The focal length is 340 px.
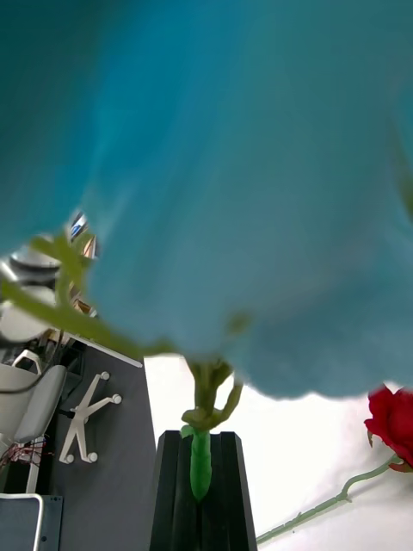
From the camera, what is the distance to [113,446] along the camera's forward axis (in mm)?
2139

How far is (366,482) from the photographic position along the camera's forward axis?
1.112ft

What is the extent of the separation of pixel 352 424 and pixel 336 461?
43mm

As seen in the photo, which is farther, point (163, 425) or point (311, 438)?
point (163, 425)

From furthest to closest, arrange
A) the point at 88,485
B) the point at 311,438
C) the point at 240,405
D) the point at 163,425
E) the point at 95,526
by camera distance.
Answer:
the point at 88,485 → the point at 95,526 → the point at 163,425 → the point at 240,405 → the point at 311,438

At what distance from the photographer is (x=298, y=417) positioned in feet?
1.426

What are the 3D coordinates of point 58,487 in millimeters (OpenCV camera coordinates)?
(-1025, 1517, 2401)

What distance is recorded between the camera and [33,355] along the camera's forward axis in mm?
2535

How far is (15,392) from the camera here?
2260mm

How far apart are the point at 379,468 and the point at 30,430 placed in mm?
2252

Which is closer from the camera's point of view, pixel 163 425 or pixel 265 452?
pixel 265 452

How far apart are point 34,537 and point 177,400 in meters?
2.122

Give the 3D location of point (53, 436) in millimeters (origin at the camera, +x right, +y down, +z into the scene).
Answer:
(-1261, 1360, 2857)

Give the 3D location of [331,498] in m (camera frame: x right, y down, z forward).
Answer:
(0.138, 0.236, 0.356)

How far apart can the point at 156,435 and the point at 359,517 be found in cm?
40.1

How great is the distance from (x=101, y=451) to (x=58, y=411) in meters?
0.528

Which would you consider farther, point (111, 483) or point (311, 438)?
point (111, 483)

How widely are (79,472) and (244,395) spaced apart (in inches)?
90.47

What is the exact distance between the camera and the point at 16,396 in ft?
7.333

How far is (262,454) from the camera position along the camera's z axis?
0.447 m

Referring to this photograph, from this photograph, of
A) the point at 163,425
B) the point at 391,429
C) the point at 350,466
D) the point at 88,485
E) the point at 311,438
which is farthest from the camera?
the point at 88,485

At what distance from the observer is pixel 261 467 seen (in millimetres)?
439

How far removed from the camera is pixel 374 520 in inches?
12.53
